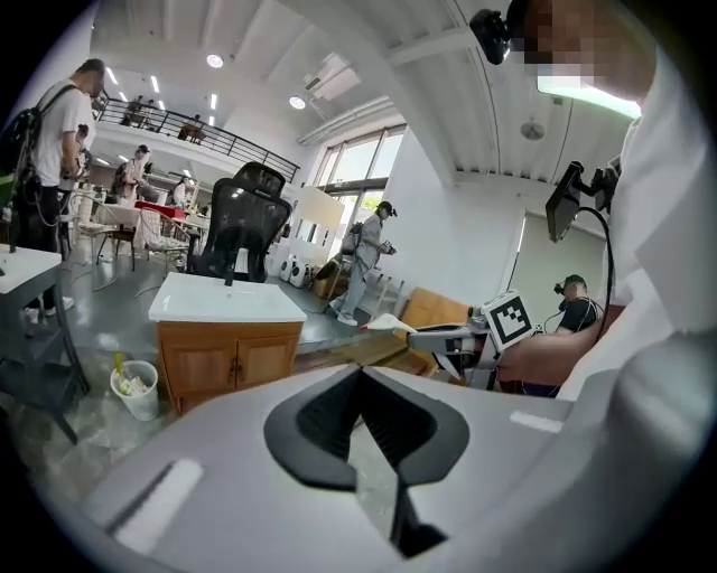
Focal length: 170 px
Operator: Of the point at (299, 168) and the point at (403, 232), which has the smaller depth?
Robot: the point at (403, 232)
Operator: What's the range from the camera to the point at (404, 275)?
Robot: 8.5 ft
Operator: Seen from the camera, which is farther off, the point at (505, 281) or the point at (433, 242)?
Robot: the point at (433, 242)
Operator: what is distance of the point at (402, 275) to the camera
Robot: 8.5 ft
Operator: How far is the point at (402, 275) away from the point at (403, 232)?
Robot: 2.4 ft
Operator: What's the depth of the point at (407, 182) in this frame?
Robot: 8.9 ft
